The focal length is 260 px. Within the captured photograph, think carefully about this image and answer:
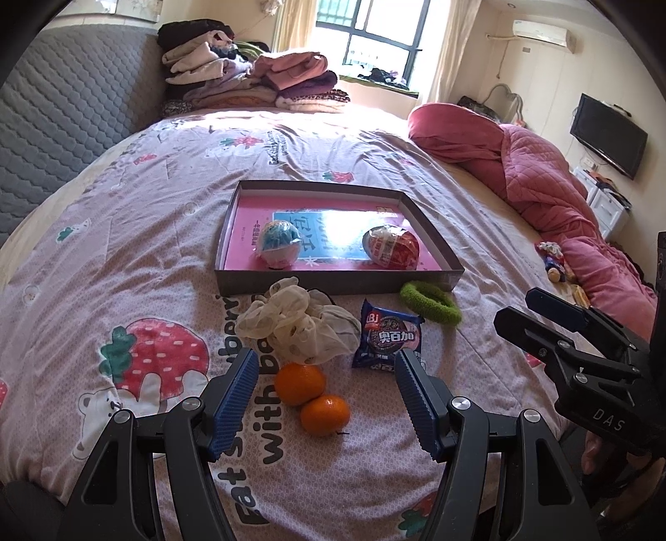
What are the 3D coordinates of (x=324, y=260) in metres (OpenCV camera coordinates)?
(-0.005, -0.031, 0.317)

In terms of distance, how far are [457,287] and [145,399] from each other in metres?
0.393

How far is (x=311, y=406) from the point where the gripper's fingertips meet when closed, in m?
0.073

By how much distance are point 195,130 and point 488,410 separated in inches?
37.22

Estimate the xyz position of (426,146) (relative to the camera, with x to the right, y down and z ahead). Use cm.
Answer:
(37.1, -52.8, 82.4)

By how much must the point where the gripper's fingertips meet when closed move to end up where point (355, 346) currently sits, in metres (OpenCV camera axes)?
(0.022, 0.016, 0.076)

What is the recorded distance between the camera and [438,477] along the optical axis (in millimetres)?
158

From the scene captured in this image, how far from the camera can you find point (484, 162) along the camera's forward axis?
72.3 centimetres

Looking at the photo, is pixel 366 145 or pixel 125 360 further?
pixel 366 145

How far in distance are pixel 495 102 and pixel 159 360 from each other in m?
3.912

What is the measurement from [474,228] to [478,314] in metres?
0.251

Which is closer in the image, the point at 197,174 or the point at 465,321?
the point at 465,321

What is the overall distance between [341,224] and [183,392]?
1.014 ft

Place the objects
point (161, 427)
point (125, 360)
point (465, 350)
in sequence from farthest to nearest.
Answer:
point (465, 350) → point (125, 360) → point (161, 427)

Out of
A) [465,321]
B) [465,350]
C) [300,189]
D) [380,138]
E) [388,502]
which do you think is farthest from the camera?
[380,138]

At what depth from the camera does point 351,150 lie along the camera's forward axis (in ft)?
2.103

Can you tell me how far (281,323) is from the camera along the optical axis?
0.176 meters

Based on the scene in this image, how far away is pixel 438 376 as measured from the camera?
232 millimetres

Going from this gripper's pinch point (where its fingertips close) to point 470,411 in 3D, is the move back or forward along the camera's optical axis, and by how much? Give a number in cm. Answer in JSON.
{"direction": "back", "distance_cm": 6.1}

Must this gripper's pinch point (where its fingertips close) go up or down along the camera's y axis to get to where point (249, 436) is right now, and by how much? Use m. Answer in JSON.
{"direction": "down", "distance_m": 0.082}

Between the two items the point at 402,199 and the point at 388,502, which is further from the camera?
the point at 402,199

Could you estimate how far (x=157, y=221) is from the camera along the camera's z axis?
308 millimetres

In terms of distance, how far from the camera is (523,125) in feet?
5.533

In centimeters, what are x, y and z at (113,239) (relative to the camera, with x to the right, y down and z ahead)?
(-31.6, -6.7, 27.3)

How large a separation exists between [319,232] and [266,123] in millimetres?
619

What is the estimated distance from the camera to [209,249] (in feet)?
0.988

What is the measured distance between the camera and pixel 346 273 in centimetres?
26.5
